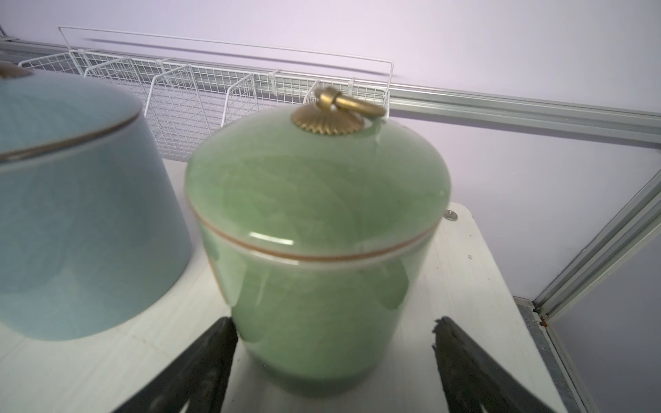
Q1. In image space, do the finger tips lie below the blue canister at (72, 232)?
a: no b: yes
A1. b: yes

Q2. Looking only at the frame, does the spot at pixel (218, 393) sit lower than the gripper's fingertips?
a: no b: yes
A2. b: yes

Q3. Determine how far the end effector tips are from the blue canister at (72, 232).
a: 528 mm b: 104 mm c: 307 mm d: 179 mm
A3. b: 104 mm

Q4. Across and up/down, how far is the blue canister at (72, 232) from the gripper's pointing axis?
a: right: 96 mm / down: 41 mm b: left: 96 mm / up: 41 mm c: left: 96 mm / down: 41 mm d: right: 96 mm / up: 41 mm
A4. b: left: 96 mm / up: 41 mm

